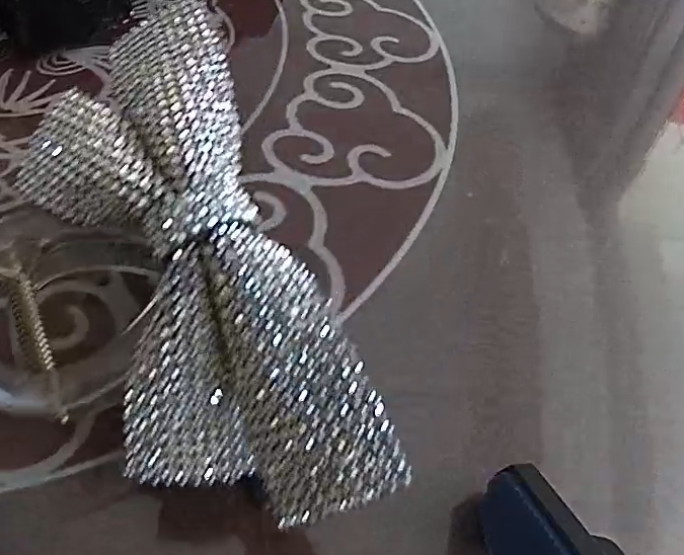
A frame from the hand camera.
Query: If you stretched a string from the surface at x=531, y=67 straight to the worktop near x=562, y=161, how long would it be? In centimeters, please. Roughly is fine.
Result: about 5 centimeters
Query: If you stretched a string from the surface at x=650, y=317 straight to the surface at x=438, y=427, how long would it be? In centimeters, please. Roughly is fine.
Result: about 8 centimeters
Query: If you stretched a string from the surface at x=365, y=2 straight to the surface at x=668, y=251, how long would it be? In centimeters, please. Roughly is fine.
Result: about 15 centimeters
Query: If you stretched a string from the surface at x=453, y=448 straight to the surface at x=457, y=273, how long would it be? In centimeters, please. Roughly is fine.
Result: about 5 centimeters
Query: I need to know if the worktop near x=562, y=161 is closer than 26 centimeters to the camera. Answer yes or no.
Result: yes
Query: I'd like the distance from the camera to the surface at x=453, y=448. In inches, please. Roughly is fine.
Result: about 5 inches
